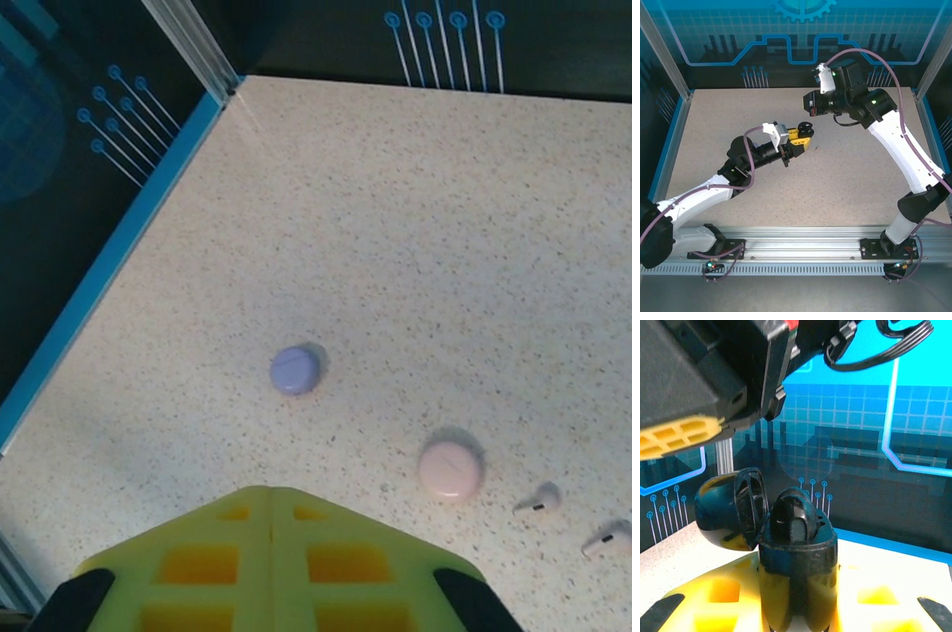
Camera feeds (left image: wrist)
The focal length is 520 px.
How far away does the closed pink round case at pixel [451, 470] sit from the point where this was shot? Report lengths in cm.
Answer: 40.0
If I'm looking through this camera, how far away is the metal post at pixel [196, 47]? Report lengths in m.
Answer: 0.747
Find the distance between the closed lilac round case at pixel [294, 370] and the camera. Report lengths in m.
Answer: 0.502
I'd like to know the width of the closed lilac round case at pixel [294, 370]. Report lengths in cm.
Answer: 4.9
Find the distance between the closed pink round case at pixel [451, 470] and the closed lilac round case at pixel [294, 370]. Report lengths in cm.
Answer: 16.9
